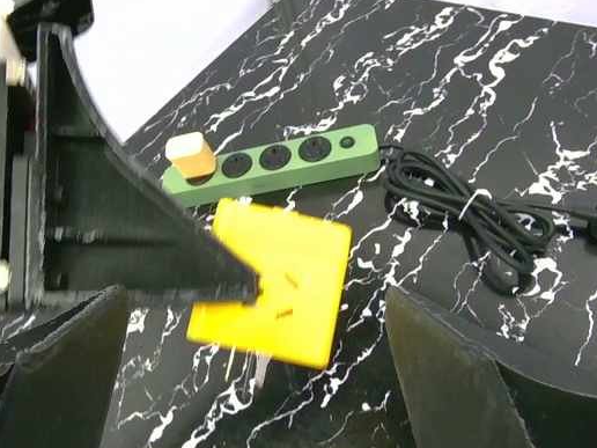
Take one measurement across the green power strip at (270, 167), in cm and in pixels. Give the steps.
Real size ≈ 5.2 cm
Edges: (266, 145), (275, 190)
Size in pixels = √((275 - 266)² + (190 - 145)²) = 46 px
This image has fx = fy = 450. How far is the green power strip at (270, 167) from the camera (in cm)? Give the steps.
Distance from the camera = focal length · real size / size in pixels = 450 · 5.2 / 46 = 50.9 cm
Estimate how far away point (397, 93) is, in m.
0.55
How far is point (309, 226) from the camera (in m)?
0.19
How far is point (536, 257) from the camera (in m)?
0.39
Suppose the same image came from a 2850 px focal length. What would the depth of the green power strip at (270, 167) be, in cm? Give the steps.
Distance from the camera = focal length · real size / size in pixels = 2850 · 5.2 / 46 = 322.2 cm
